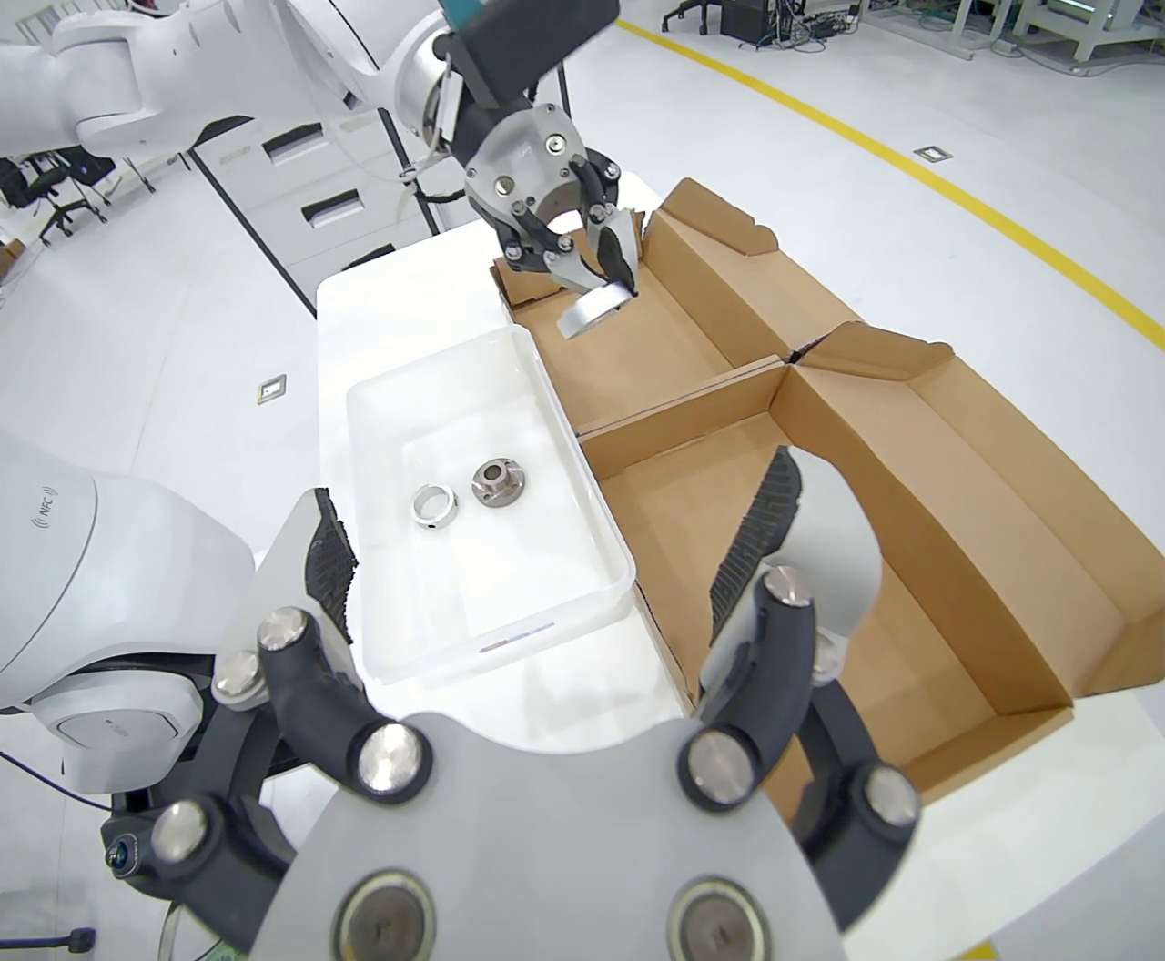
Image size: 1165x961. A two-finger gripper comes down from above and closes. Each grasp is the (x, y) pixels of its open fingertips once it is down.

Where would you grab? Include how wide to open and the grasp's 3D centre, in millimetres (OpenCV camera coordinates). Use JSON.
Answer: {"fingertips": [[489, 523], [511, 448]], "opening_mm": 90, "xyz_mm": [-66, 22, 460]}

